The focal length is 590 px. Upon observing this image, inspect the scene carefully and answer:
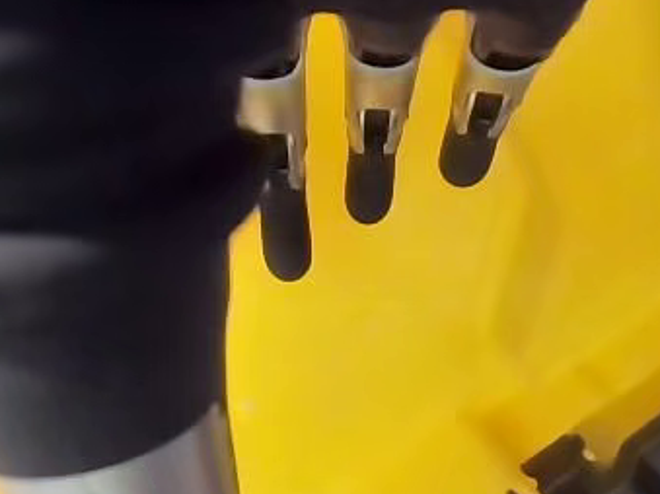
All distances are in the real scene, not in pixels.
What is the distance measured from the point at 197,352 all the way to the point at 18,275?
18 mm

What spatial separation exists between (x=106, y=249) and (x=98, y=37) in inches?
0.62

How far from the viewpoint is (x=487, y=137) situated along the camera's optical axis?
16.0cm

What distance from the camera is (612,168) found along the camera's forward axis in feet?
0.756

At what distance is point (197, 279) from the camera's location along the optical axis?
5.6 cm

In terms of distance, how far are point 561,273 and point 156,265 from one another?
0.213 metres

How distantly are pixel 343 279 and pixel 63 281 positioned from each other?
0.524 feet

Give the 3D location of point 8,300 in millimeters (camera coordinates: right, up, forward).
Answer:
(-26, -4, 47)

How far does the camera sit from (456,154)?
16.7cm

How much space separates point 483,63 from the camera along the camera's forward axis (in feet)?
0.419

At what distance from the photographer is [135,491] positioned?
5.7 cm

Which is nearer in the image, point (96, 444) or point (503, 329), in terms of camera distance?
point (96, 444)

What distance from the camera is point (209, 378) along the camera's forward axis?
0.060 meters

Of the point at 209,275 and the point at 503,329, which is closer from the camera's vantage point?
the point at 209,275

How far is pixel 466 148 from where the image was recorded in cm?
16.5

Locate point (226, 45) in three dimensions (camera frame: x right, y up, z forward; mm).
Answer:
(-9, 17, 52)

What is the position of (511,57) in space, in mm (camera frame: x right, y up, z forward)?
(35, 37, 122)

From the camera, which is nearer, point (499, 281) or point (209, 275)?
point (209, 275)

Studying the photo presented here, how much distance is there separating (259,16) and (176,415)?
39 mm

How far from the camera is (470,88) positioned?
14.0cm
